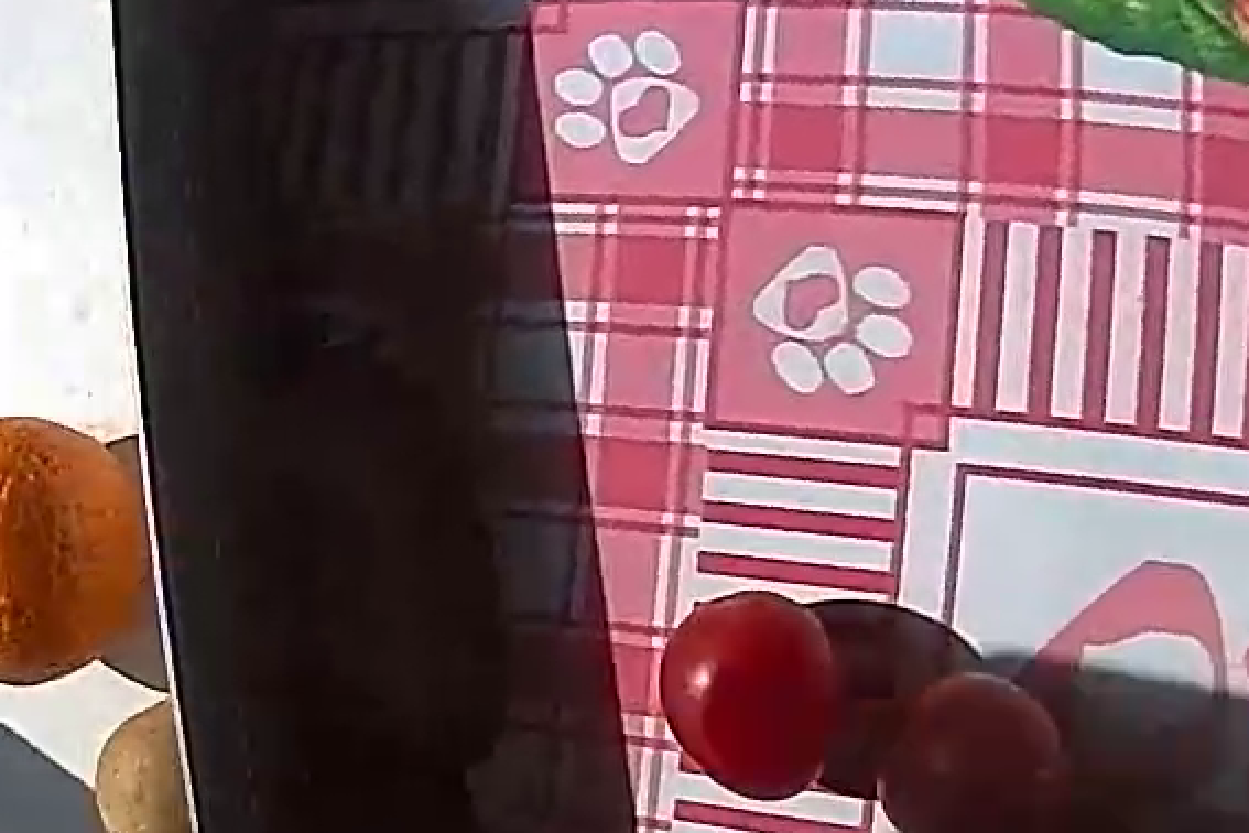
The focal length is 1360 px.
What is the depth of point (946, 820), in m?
0.144
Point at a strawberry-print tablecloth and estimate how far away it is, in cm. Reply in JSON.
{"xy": [1201, 314], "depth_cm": 14.8}
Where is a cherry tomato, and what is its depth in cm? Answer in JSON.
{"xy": [750, 693], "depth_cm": 14.9}
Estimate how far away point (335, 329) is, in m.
0.182
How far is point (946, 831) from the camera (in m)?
0.144
